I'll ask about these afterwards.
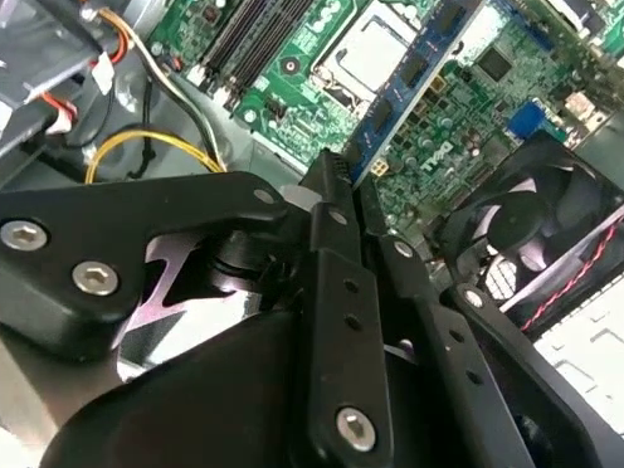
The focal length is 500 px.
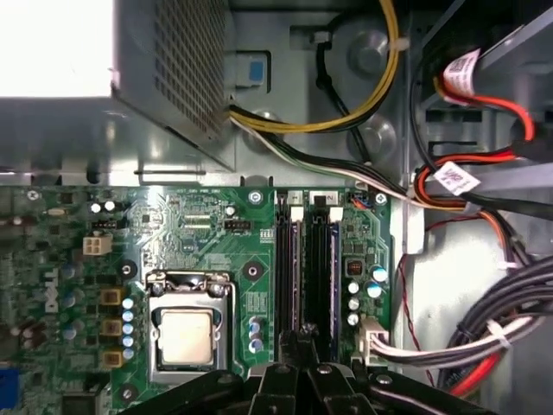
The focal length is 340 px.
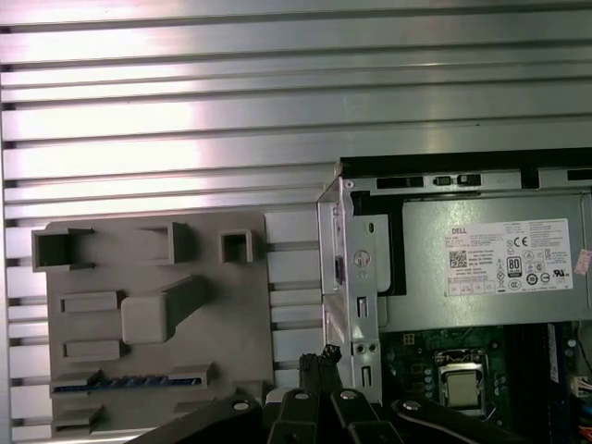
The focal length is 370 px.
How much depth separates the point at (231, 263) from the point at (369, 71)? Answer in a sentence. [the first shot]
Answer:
Along the optical axis, the point at (369, 71) is offset behind the point at (231, 263) by 205 millimetres.
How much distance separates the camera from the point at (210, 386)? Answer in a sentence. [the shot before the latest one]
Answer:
The distance from the camera to the point at (210, 386) is 102 millimetres.
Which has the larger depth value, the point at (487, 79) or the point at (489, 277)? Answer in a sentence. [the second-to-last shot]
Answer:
Seen from the camera, of the point at (487, 79) and the point at (489, 277) the further one is the point at (489, 277).
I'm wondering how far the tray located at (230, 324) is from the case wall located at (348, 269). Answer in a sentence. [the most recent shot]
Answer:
Going straight from the case wall located at (348, 269) to the tray located at (230, 324) covers 200 millimetres.
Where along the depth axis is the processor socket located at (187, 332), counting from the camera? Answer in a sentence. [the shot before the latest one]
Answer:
The range from the camera to the processor socket located at (187, 332) is 196 millimetres.
